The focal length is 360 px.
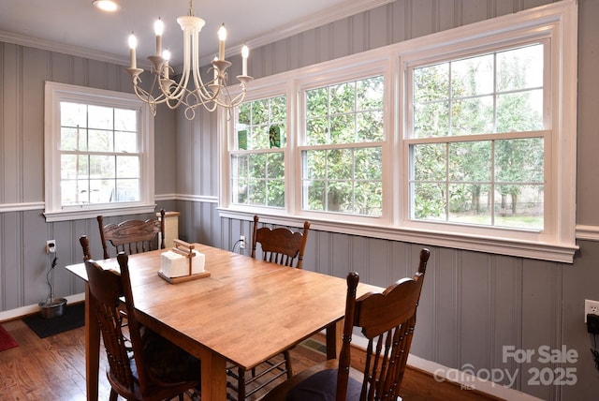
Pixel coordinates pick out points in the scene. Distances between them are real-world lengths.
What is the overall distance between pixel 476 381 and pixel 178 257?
1911 millimetres

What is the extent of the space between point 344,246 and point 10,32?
3382mm

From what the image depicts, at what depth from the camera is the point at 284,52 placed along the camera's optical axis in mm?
3125

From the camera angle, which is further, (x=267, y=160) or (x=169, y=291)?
(x=267, y=160)

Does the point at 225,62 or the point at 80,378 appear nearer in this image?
the point at 225,62

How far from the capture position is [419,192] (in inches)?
96.7

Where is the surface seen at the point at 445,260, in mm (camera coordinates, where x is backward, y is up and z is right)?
(-2285, -384, 926)

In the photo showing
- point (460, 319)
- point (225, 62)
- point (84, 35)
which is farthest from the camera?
point (84, 35)

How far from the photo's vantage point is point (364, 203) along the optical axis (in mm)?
2727

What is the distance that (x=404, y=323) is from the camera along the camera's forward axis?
4.02 feet

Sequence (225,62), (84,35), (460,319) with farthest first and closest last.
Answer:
1. (84,35)
2. (460,319)
3. (225,62)

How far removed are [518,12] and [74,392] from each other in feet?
11.1

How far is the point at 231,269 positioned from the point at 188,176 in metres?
2.44

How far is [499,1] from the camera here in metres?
2.03

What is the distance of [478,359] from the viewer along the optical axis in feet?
7.13

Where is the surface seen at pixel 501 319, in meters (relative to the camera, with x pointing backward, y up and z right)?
(-2.08, -0.69, 1.17)

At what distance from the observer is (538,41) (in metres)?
1.96

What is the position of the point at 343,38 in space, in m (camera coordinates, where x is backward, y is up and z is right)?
(-2.71, 1.22, 0.34)

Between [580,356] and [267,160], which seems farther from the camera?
[267,160]

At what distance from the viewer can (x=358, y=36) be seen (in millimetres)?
2623

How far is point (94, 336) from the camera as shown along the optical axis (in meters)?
1.86

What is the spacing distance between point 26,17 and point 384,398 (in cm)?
360

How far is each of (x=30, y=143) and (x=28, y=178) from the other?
32 cm
